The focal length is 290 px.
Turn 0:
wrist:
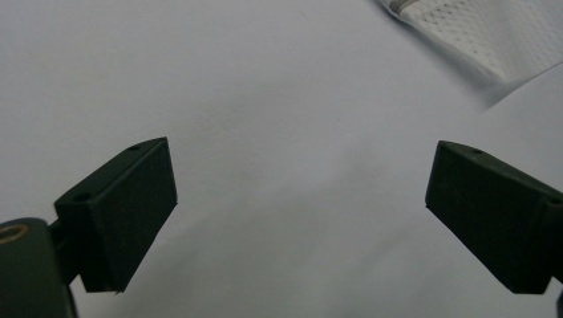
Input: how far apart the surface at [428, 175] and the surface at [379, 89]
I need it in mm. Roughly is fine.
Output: 58mm
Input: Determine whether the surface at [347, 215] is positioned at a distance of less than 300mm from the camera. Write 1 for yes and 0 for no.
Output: 1
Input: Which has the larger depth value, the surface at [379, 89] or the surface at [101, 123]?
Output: the surface at [379, 89]
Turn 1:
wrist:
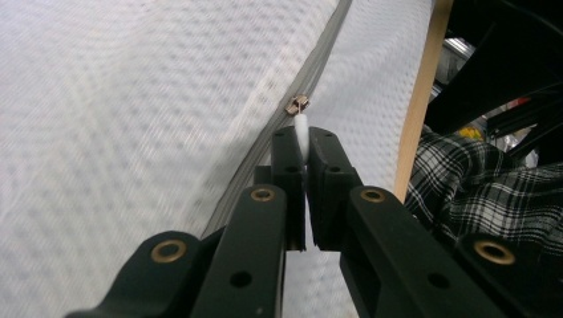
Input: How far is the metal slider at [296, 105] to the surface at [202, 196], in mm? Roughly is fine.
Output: 65mm
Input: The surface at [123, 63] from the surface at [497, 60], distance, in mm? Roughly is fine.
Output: 400mm
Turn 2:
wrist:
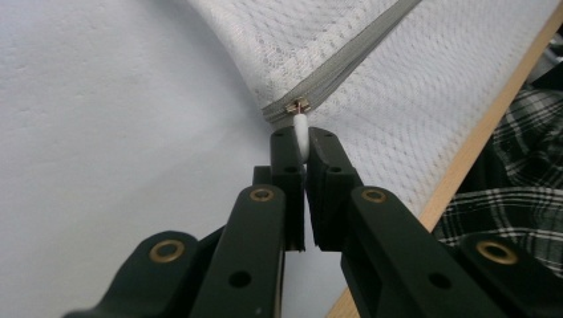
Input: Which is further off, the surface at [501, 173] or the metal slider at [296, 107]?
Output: the surface at [501, 173]
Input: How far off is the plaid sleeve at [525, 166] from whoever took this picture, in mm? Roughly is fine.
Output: 270mm
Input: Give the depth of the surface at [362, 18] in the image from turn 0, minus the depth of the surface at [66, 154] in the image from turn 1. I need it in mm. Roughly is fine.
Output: 80mm
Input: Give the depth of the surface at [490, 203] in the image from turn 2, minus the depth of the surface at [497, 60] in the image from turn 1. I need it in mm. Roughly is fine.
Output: -112mm
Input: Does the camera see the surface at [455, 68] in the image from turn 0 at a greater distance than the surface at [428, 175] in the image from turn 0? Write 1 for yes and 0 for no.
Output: 1
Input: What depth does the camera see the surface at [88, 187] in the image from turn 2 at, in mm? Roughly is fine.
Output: 106mm
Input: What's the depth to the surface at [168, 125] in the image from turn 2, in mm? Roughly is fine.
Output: 121mm
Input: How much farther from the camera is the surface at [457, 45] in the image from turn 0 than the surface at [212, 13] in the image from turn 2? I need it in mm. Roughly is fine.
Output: 62mm
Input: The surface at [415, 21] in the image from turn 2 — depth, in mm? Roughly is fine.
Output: 182mm
